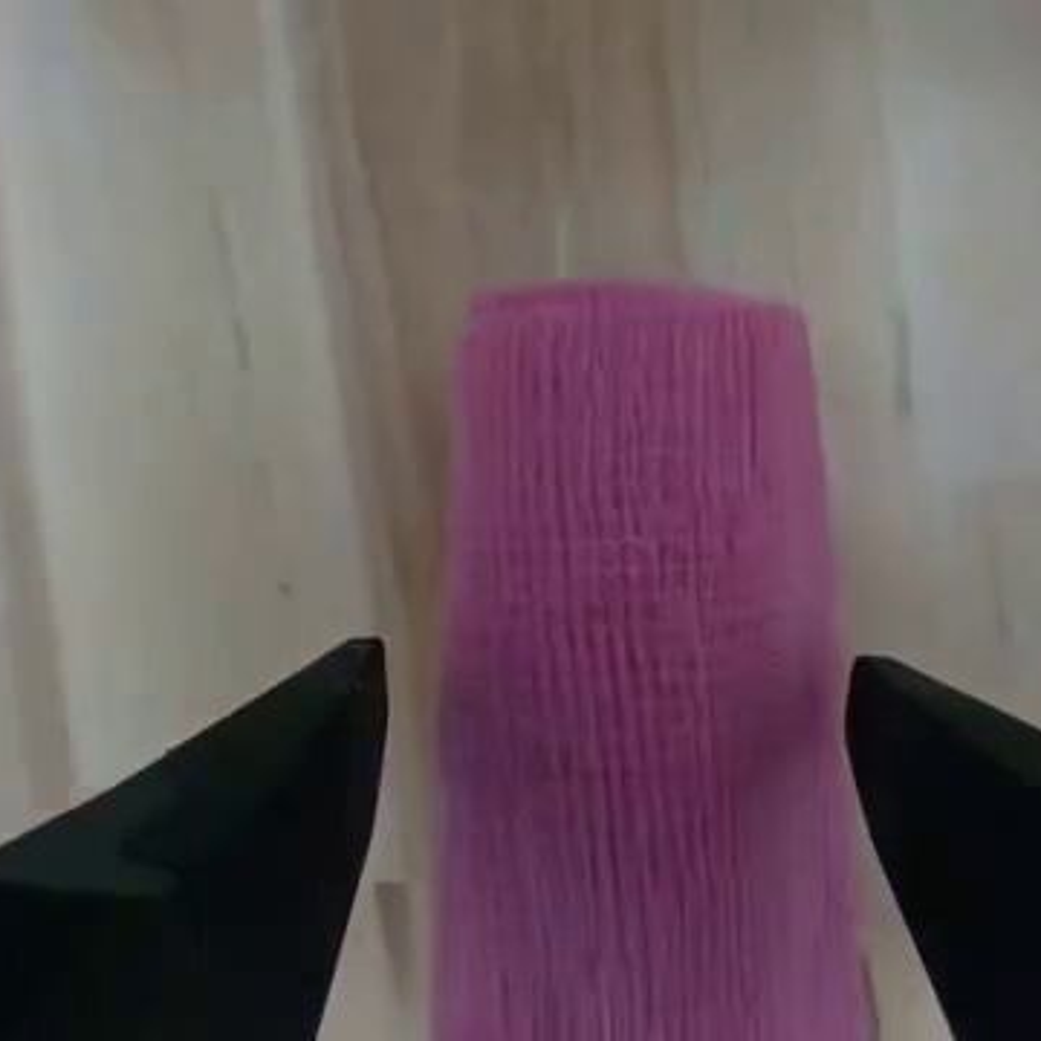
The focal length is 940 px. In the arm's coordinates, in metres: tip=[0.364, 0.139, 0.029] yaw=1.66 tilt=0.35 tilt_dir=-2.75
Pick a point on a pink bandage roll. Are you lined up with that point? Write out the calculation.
Pink bandage roll: at (643, 897)
Where the gripper would land: (627, 683)
Gap right in the picture ≈ 0.002 m
Gap up in the picture ≈ -0.023 m
Picture right, in the arm's axes = (cos(yaw), sin(yaw)) = (cos(1.66), sin(1.66)) = (-0.089, 0.996)
Picture up, in the arm's axes = (-sin(yaw), cos(yaw)) = (-0.996, -0.089)
Move = gap right × picture right + gap up × picture up = 0.002 × (-0.089, 0.996) + (-0.023) × (-0.996, -0.089) = (0.023, 0.004) m
Goal = tip + move = (0.364, 0.139) + (0.023, 0.004) = (0.387, 0.143) m
Distance to move = √(0.023² + 0.004²) = 0.023 m
Lined up (within 0.02 m)? 0.023 ≥ 0.02, so no
